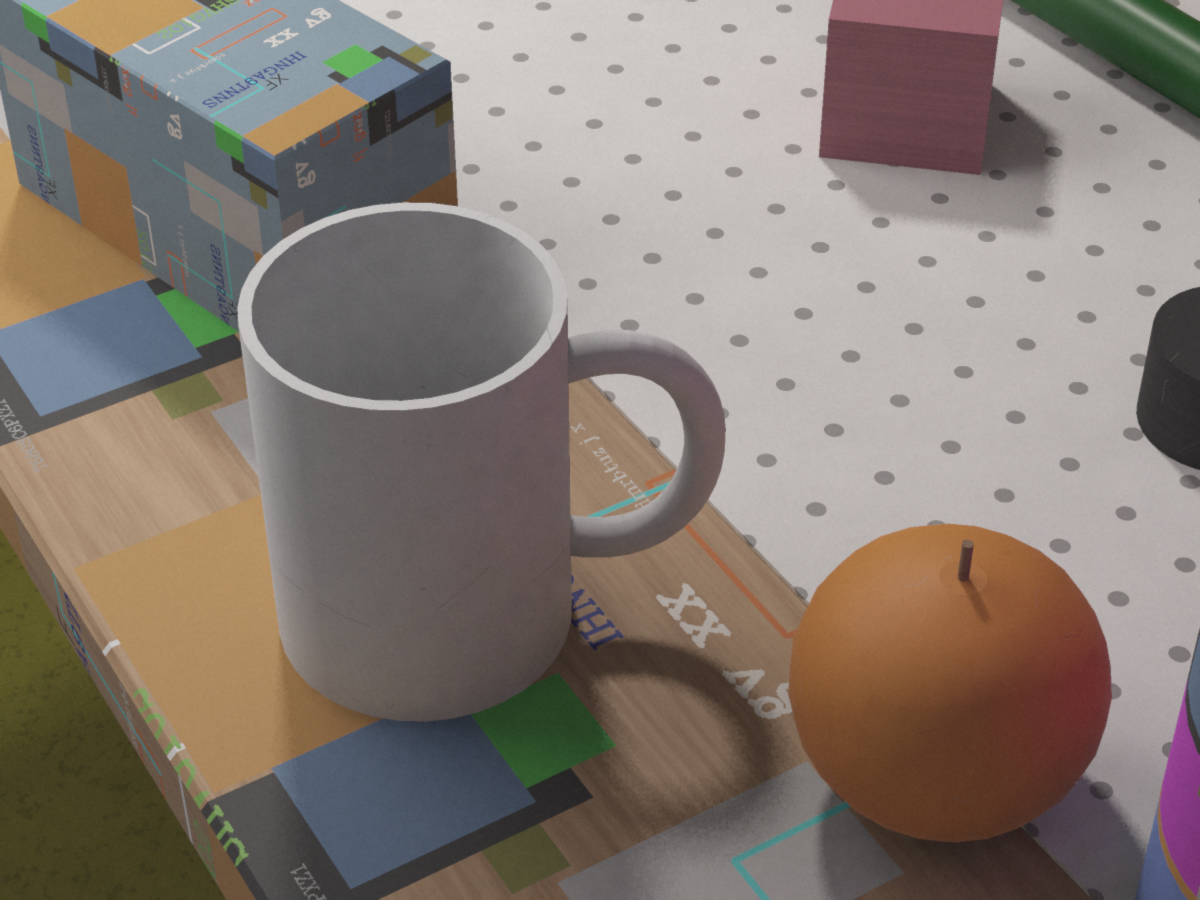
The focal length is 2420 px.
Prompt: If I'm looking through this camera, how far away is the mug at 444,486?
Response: 52.4 centimetres

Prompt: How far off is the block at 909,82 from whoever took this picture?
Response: 71.6 centimetres

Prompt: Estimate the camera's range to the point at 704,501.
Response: 57.5 centimetres

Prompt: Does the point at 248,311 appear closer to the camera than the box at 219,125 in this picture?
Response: Yes

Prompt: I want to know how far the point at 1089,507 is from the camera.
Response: 62.6 centimetres

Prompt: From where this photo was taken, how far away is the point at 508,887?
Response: 53.8 centimetres

